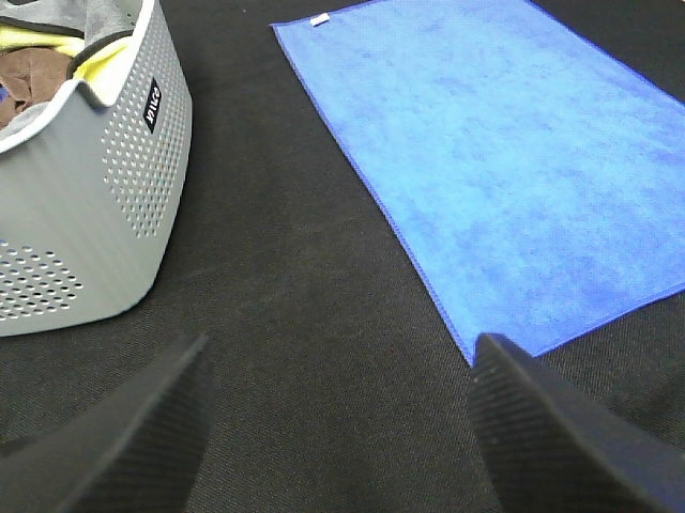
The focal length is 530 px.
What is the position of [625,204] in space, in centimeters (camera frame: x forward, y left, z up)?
(46.7, -25.0, 2.5)

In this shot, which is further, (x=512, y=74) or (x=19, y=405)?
(x=512, y=74)

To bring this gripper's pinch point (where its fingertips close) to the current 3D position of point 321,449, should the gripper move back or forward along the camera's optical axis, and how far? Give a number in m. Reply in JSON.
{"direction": "forward", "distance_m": 0.235}

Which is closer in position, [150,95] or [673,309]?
[673,309]

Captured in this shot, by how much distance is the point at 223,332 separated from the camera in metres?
0.424

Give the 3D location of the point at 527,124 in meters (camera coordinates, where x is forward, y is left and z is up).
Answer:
(0.549, -0.193, 0.112)

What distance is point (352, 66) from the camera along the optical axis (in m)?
0.654

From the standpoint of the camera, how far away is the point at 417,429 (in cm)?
35.8

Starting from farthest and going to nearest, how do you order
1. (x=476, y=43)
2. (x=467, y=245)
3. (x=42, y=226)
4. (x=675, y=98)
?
(x=476, y=43), (x=675, y=98), (x=467, y=245), (x=42, y=226)

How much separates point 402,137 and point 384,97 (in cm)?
7.5

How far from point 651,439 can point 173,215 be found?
1.549ft

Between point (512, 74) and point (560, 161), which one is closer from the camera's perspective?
point (560, 161)

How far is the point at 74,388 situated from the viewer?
1.331 feet

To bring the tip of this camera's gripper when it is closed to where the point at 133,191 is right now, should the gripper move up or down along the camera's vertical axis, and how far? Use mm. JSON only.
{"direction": "up", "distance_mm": 64}

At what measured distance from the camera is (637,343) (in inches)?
15.04

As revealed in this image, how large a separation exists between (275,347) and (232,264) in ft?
0.317

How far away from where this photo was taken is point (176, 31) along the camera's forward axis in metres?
0.760

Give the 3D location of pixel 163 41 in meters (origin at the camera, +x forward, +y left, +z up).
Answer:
(0.523, 0.174, 0.189)

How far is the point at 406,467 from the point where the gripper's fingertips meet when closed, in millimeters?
256

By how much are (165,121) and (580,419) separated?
1.579ft

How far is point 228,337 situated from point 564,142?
37.0 centimetres

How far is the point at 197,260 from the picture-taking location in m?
0.476

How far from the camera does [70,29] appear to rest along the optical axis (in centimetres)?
60.9

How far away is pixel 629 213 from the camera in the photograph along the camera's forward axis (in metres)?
0.460

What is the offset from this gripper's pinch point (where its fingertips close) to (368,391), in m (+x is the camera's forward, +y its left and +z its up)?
(0.258, -0.020, -0.082)

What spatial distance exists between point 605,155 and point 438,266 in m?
0.209

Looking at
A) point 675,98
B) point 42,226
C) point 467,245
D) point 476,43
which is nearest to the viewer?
point 42,226
